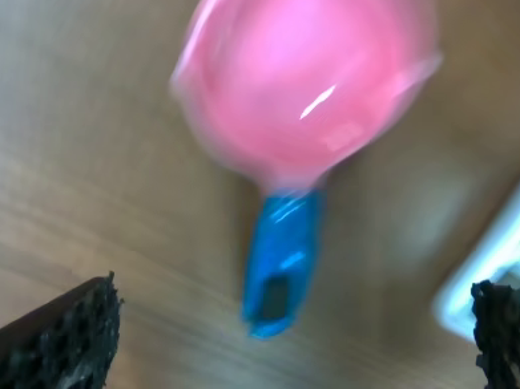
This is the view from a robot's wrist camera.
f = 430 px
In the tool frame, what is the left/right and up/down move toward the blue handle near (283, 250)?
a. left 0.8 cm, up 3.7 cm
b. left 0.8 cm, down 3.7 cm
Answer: b.
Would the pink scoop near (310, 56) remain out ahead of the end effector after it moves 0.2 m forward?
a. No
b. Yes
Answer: a.
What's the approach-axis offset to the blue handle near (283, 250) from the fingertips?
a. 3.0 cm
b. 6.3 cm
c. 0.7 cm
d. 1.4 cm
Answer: b.
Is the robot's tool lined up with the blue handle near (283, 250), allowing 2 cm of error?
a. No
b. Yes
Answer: a.
